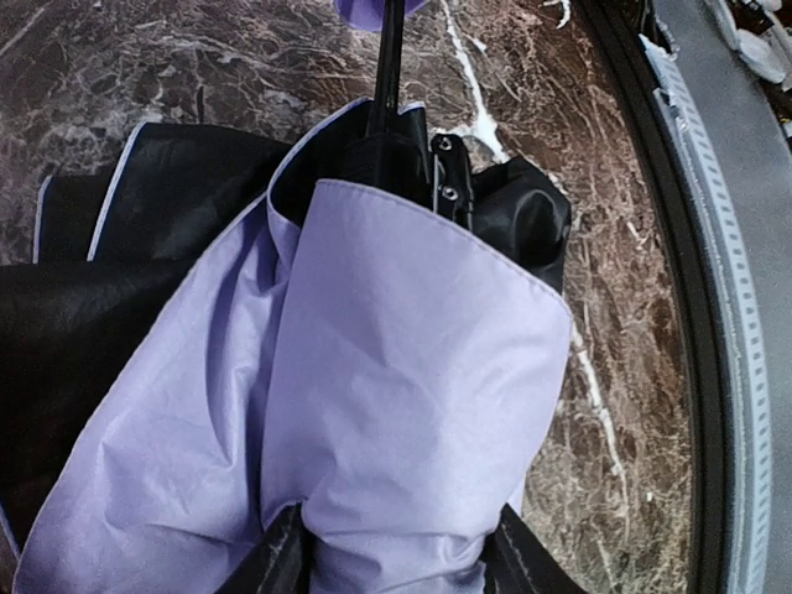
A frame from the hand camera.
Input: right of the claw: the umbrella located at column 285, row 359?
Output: No.
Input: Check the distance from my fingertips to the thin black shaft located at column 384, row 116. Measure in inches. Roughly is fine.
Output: 4 inches.
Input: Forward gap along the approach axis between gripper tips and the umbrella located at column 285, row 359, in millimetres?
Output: 11 millimetres.
